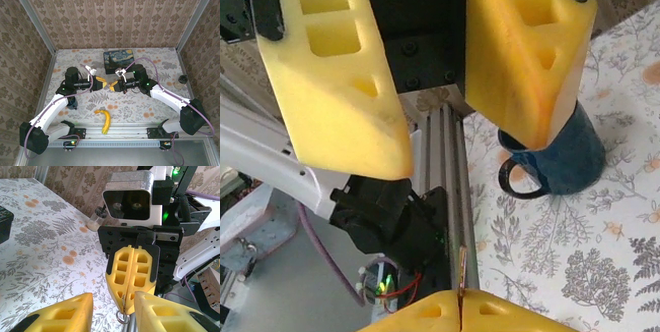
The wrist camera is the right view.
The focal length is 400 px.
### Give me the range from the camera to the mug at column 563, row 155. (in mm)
Maybe 376 millimetres.

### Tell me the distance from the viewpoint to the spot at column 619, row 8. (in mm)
Around 623 millimetres.

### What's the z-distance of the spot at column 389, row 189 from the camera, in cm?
Somewhere near 42 centimetres.

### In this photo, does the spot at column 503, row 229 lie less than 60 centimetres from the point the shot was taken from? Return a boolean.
True

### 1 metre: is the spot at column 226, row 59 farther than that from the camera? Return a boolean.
False

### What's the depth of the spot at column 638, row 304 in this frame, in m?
Depth: 0.31 metres.

